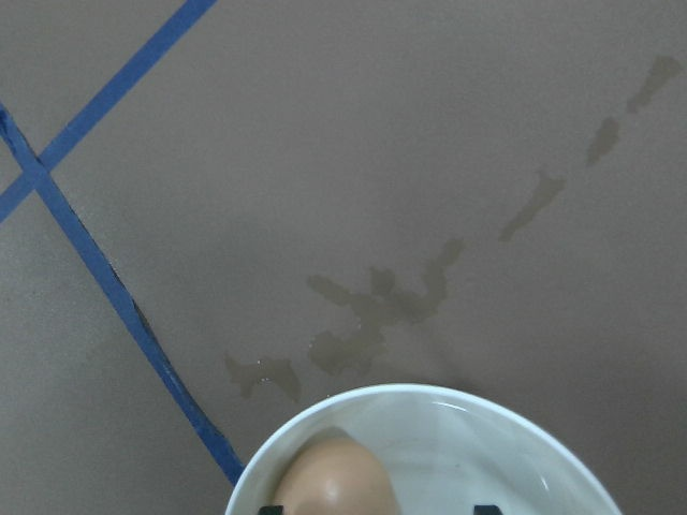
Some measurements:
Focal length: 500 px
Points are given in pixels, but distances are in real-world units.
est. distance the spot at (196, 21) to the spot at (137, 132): 52 mm
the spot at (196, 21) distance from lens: 207 mm
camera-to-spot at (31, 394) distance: 229 mm
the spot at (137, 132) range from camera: 214 mm
